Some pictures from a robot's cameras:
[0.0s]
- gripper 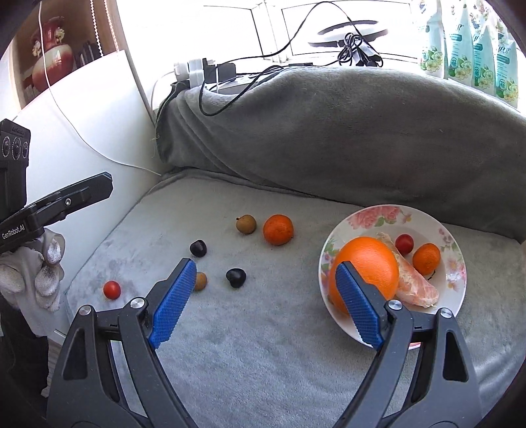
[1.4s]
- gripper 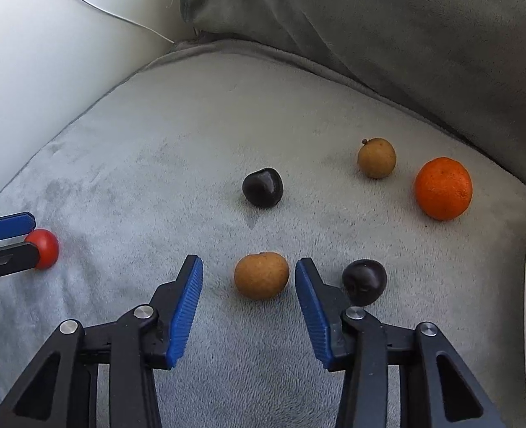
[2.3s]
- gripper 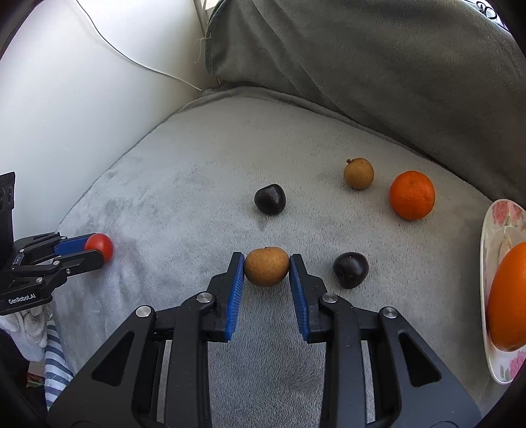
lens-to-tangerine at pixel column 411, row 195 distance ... 12.2 cm.
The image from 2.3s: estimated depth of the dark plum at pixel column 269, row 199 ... 15.6 cm.
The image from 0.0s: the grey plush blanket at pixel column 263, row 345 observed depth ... 17.3 cm.
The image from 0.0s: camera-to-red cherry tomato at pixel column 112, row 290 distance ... 23.7 cm.
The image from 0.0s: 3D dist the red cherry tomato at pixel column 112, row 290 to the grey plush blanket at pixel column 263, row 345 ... 25.2 cm.
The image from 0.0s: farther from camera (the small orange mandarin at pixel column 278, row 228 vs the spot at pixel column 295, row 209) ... The spot at pixel column 295, row 209.
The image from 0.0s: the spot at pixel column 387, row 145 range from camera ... 20.3 cm.
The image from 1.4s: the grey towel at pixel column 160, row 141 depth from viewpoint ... 20.7 cm.
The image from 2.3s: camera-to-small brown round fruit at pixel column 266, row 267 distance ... 11.5 cm.
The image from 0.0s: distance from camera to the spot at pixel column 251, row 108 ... 24.5 cm.
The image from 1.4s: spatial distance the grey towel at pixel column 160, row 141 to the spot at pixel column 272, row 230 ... 13.1 cm.
